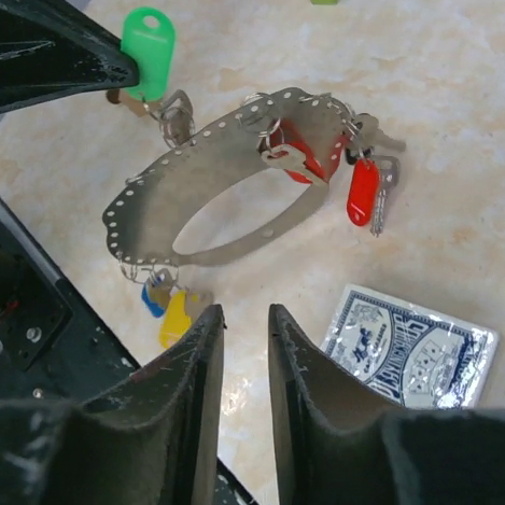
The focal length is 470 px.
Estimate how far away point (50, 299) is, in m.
0.428
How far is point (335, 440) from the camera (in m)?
0.043
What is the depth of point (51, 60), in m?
0.201
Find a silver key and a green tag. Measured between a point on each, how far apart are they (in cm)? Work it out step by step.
Silver key: pixel (387, 163), depth ≈ 32.1 cm
Green tag: pixel (149, 33), depth ≈ 19.3 cm
Offset across the image ≈ 13.7 cm
Depth offset = 32.1 - 19.3 = 12.8 cm
Straight-line distance = √(offset across the image² + depth offset²) = √(13.7² + 12.8²) = 18.7 cm
